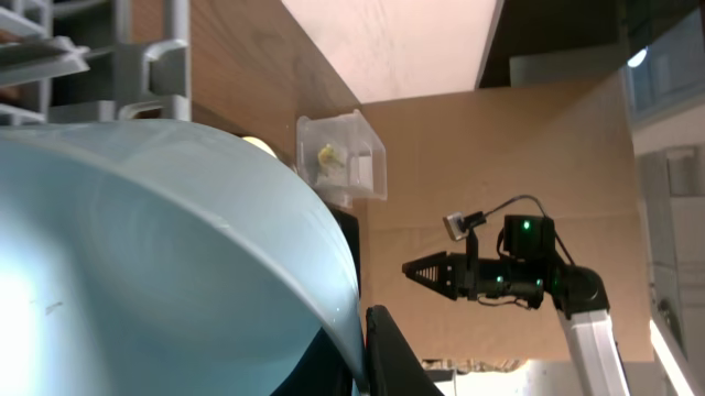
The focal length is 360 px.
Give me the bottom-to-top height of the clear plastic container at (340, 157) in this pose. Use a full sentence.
The clear plastic container at (340, 157) stands 0.099m high.
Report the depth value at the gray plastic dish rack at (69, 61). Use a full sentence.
Relative to the camera, the gray plastic dish rack at (69, 61) sits at a depth of 0.140m.
